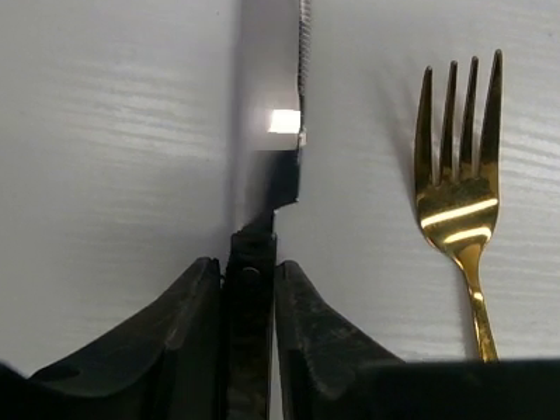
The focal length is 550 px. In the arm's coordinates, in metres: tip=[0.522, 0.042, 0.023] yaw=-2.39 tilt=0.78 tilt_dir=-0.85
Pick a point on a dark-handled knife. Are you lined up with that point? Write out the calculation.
Dark-handled knife: at (272, 33)
Going straight down, the gripper lands at: (247, 268)
Error right in the picture ~ 0.008 m
Error up in the picture ~ 0.063 m
Picture right, in the arm's axes = (cos(yaw), sin(yaw)) = (cos(-2.39), sin(-2.39)) = (-0.731, -0.683)
Picture up, in the arm's axes = (-sin(yaw), cos(yaw)) = (0.683, -0.731)
Move = error right * picture right + error up * picture up = 0.008 * (-0.731, -0.683) + 0.063 * (0.683, -0.731) = (0.037, -0.052) m
New position = tip + move = (0.522, 0.042) + (0.037, -0.052) = (0.559, -0.010) m
Distance to move = sqrt(0.037**2 + (-0.052)**2) = 0.064 m
Lined up (within 0.02 m)? 0.064 >= 0.02, so no
